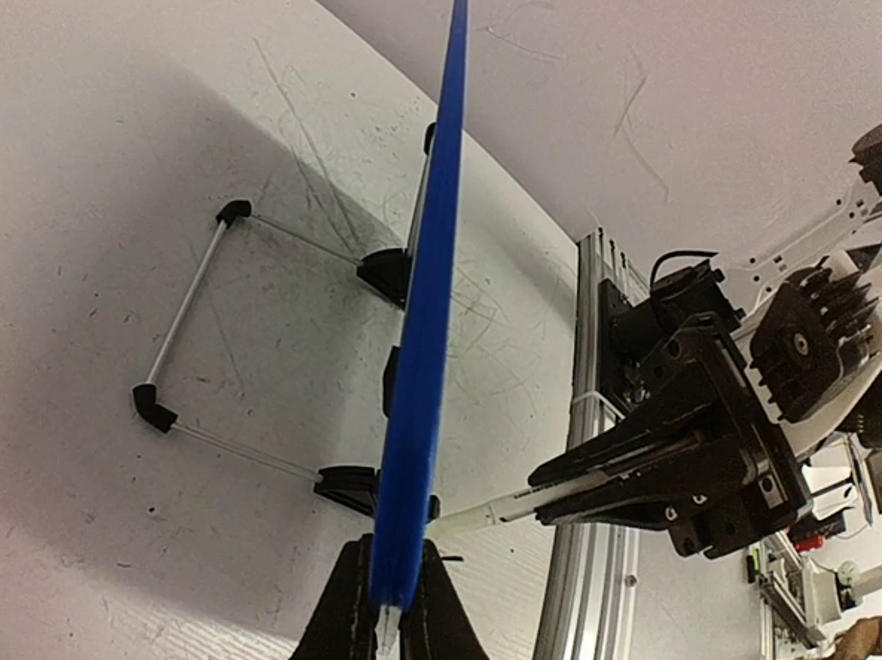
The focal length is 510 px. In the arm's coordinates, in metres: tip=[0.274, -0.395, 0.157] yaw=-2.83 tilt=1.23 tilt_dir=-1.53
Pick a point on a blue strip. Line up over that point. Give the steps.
Blue strip: pixel (411, 431)
Going straight down, the gripper lands at: (187, 592)
Gap right in the image ≈ -0.028 m, ignoring height (the point only appears right of the landing spot because of the viewpoint)
Gap up in the image ≈ 0.006 m
Image right, in the arm's axes = (cos(yaw), sin(yaw)) = (cos(-2.83), sin(-2.83)) = (-0.952, -0.307)
Image up, in the arm's axes = (-sin(yaw), cos(yaw)) = (0.307, -0.952)
Move = gap right × image right + gap up × image up = -0.028 × (-0.952, -0.307) + 0.006 × (0.307, -0.952) = (0.028, 0.003) m
Target = tip + move = (0.274, -0.395) + (0.028, 0.003) = (0.302, -0.392) m
Length of the move = √(0.028² + 0.003²) = 0.028 m
Lined up before moving (within 0.02 m)? 0.028 ≥ 0.02, so no
